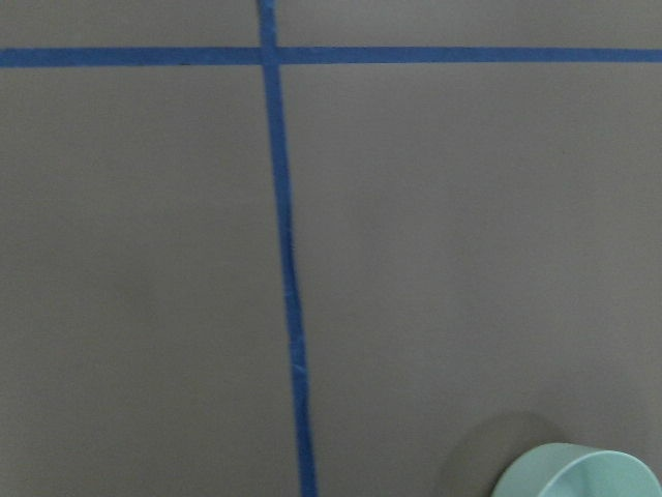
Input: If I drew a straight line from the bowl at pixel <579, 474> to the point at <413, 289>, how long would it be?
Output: roughly 18.0 cm
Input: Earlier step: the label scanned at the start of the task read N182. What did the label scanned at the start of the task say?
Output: The label scanned at the start read N182.
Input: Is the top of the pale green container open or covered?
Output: It's open
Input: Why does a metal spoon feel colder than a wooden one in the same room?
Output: Metal conducts heat away from your hand faster than wood does.
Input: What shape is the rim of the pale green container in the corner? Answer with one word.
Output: Round
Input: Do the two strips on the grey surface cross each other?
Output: Yes, they cross
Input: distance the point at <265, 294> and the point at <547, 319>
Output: approx 19.7 cm
